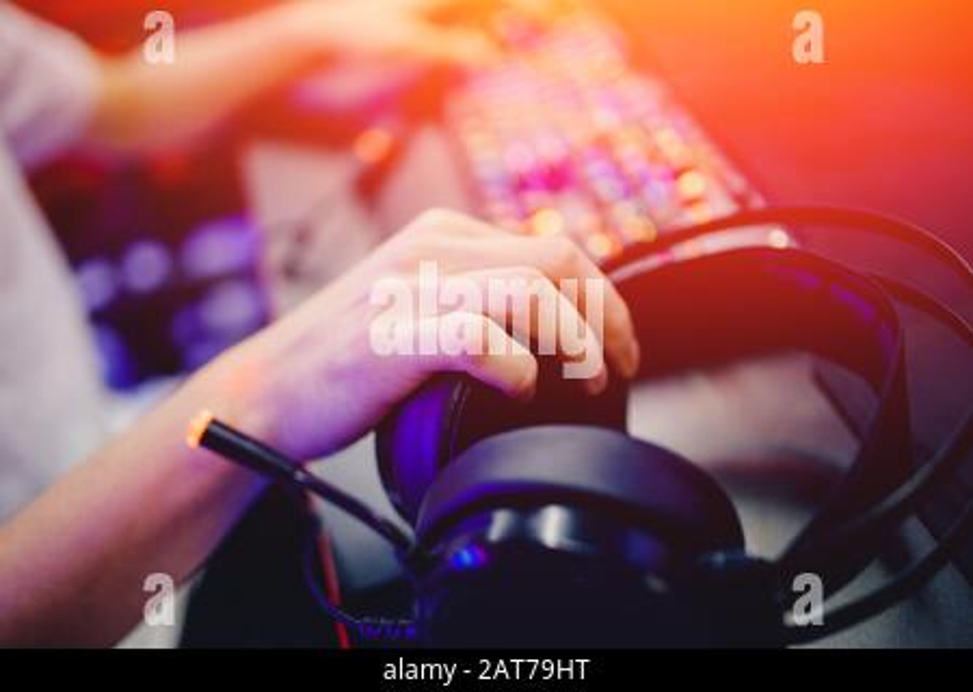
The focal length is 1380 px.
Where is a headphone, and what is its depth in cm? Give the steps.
Location: (645, 502)
Endpoints: (416, 589), (969, 282)
Size in pixels = sqrt((969 - 416)**2 + (589 - 282)**2) = 633 px
Physical size ~ 19.3 cm
Distance = focal length * physical size / size in pixels = 1380 * 19.3 / 633 = 42.1 cm
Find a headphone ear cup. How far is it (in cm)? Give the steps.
Location: (584, 483)
Endpoints: (442, 474), (731, 504)
Size in pixels = sqrt((731 - 442)**2 + (504 - 474)**2) = 291 px
Physical size ~ 8.8 cm
Distance = focal length * physical size / size in pixels = 1380 * 8.8 / 291 = 41.7 cm
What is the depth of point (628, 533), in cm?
40.7
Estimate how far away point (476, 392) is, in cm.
48.4
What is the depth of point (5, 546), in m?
0.55
